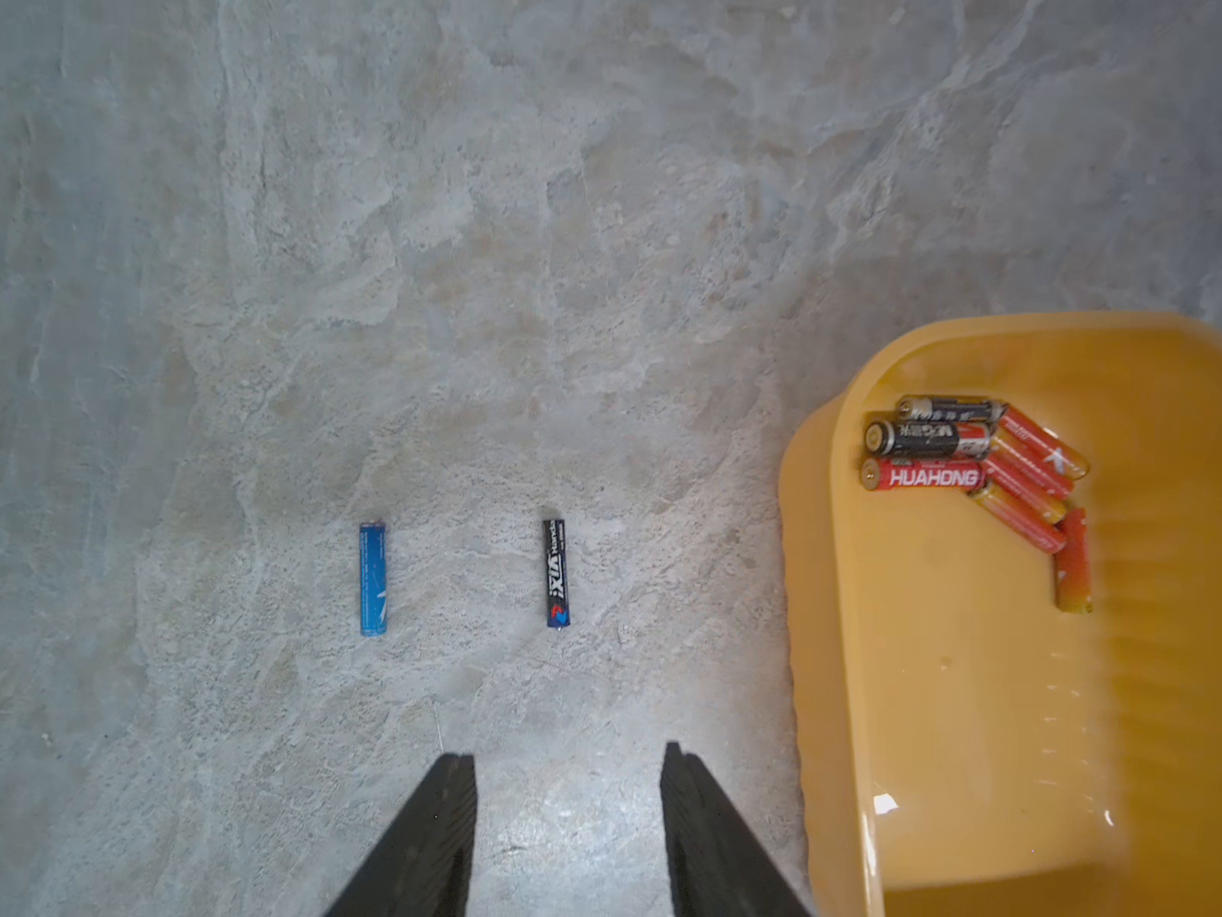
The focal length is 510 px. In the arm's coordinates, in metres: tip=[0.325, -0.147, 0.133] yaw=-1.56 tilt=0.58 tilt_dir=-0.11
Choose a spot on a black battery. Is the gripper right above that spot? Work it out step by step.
Black battery: pixel (555, 573)
Where the gripper would land: (555, 635)
Error right in the picture ≈ 0.000 m
Error up in the picture ≈ 0.024 m
Picture right, in the arm's axes = (cos(yaw), sin(yaw)) = (cos(-1.56), sin(-1.56)) = (0.011, -1.000)
Picture up, in the arm's axes = (-sin(yaw), cos(yaw)) = (1.000, 0.011)
Move = error right * picture right + error up * picture up = 0.000 * (0.011, -1.000) + 0.024 * (1.000, 0.011) = (0.024, 0.000) m
New position = tip + move = (0.325, -0.147) + (0.024, 0.000) = (0.349, -0.147) m
Length of the move = sqrt(0.024^2 + 0.000^2) = 0.024 m
Lined up (within 0.02 m)? 0.024 >= 0.02, so no
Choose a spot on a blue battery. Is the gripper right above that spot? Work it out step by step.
Blue battery: pixel (372, 578)
Where the gripper would land: (555, 635)
Error right in the picture ≈ -0.073 m
Error up in the picture ≈ 0.024 m
Picture right, in the arm's axes = (cos(yaw), sin(yaw)) = (cos(-1.56), sin(-1.56)) = (0.011, -1.000)
Picture up, in the arm's axes = (-sin(yaw), cos(yaw)) = (1.000, 0.011)
Move = error right * picture right + error up * picture up = -0.073 * (0.011, -1.000) + 0.024 * (1.000, 0.011) = (0.023, 0.073) m
New position = tip + move = (0.325, -0.147) + (0.023, 0.073) = (0.348, -0.074) m
Length of the move = sqrt(0.023^2 + 0.073^2) = 0.077 m
Lined up (within 0.02 m)? 0.077 >= 0.02, so no
